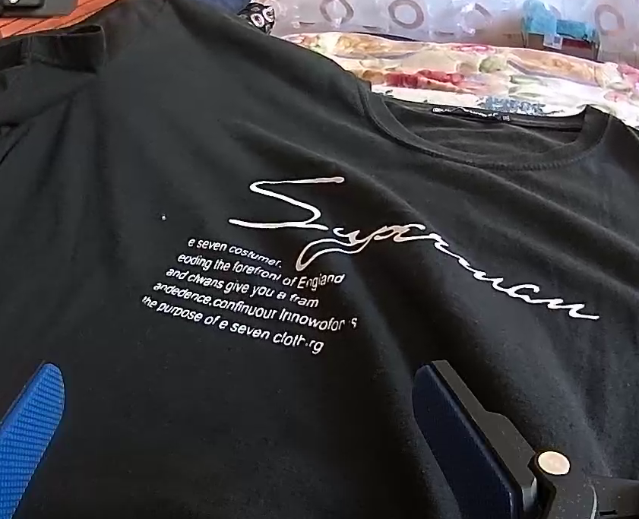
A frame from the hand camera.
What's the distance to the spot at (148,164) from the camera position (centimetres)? 31.6 cm
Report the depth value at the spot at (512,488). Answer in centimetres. 7.2 cm
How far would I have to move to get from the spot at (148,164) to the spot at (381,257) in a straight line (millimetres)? 177 mm
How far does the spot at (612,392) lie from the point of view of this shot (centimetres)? 17.5 cm
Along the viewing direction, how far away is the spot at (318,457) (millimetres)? 170 mm
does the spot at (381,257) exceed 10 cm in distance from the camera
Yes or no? yes
